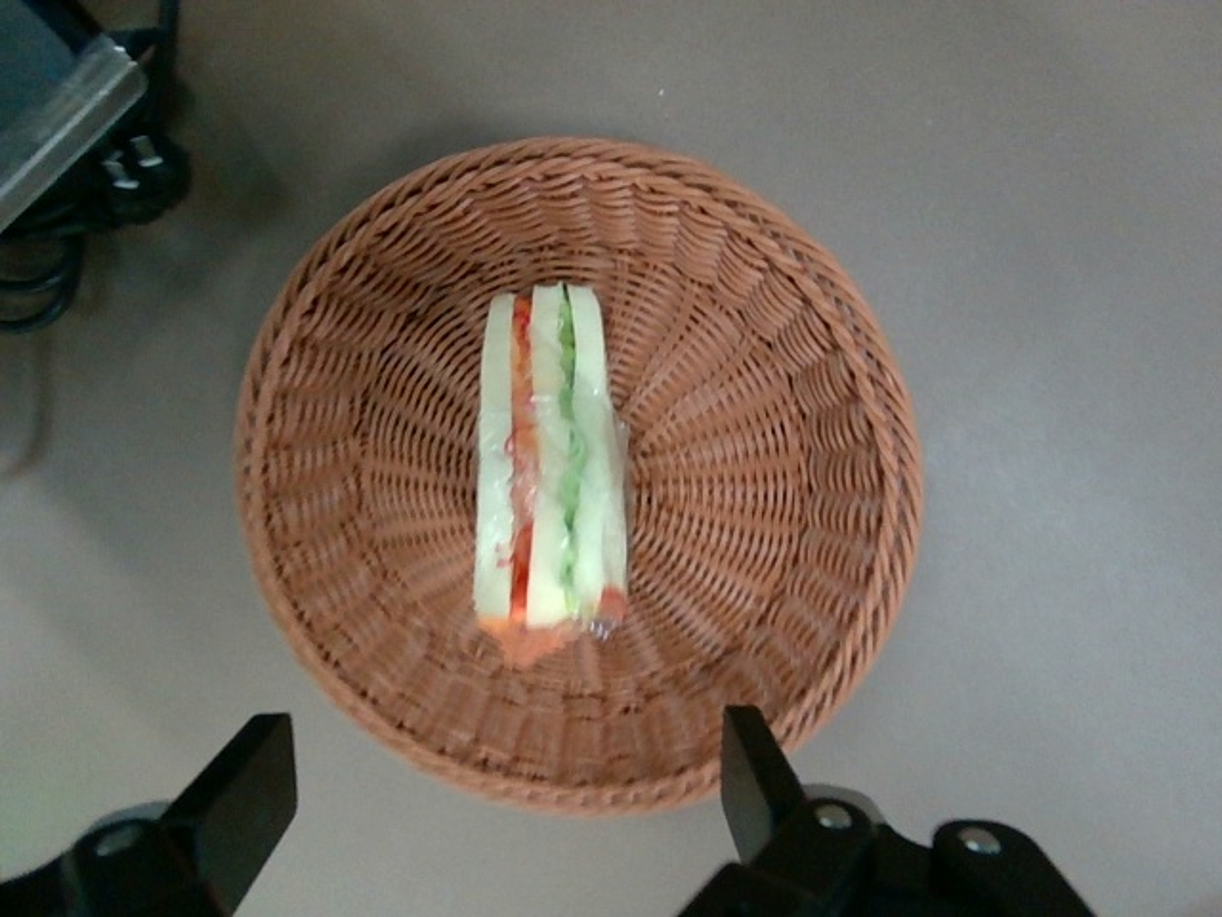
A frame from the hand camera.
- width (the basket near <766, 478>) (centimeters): 29
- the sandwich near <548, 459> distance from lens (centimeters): 26
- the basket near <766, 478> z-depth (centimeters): 34
